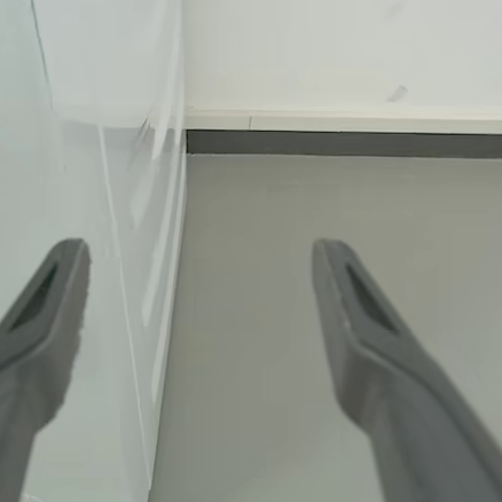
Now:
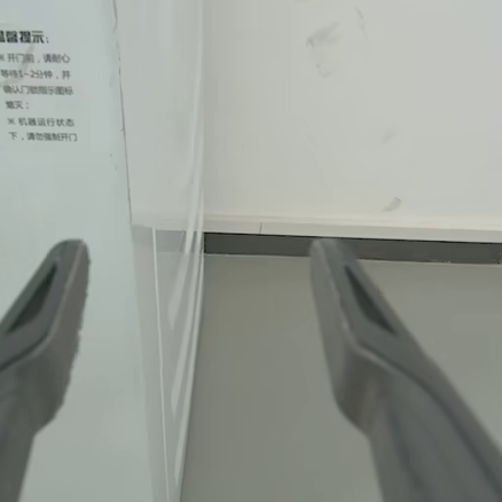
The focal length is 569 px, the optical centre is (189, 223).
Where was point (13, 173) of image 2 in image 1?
out of view
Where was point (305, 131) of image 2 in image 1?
[300, 6]
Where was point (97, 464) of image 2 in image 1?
hidden
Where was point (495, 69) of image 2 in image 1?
out of view
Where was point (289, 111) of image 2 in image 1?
out of view
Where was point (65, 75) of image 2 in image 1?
out of view
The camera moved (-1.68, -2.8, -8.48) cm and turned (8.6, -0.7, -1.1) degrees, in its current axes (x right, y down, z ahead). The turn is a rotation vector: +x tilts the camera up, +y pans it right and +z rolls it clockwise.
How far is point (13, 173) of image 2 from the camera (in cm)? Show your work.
Same point in image 1: out of view, so can't triangulate
Estimated depth ≈ 25.6 cm
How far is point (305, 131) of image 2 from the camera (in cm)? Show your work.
Same point in image 1: (300, 6)
Lens distortion: small
Corrected for the turn = (300, 6) rotated by (-8.6, 0.7, 1.1) degrees = (305, 101)
Disparity in y = 101 − 131 = -30 px
Pixels from centre = 101 − 223 = -122 px
Depth = (focal length × move down − pixels from centre × move ahead) / disparity = (569 × (-2.8) − (-122) × (-8.48)) / (-30) = (-1593.2 − 1034.56) / (-30) = -2627.76 / (-30) = 87.6 cm
